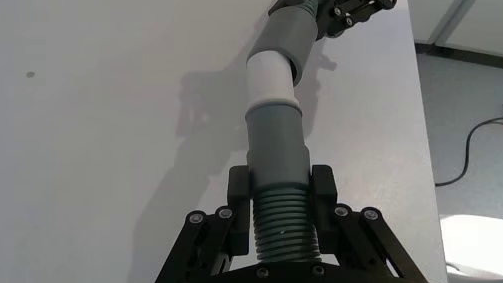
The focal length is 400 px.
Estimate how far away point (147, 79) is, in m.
0.318
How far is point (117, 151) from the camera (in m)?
0.273
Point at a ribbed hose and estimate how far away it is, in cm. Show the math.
Pixel: (284, 229)
Edges: (254, 228), (310, 222)
Apparent span = sqrt((310 - 254)**2 + (228 - 222)**2) = 56 px
Physical span ~ 2.3 cm
Distance = focal length * physical span / apparent span = 400 * 2.3 / 56 = 16.4 cm
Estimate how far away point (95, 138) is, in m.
0.274
